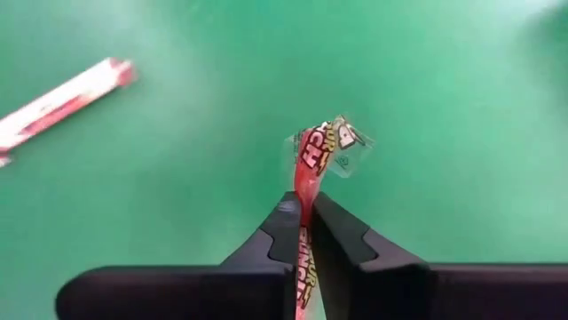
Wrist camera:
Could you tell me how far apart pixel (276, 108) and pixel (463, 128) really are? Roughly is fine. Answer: 4 inches
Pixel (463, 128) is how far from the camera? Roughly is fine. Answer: 6 inches
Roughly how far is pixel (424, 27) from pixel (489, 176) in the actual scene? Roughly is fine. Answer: 3 inches
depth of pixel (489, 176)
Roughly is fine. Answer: 6 inches
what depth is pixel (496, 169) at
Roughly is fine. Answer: 6 inches
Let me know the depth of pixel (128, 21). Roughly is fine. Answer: 6 inches
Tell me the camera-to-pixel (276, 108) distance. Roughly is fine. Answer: 6 inches
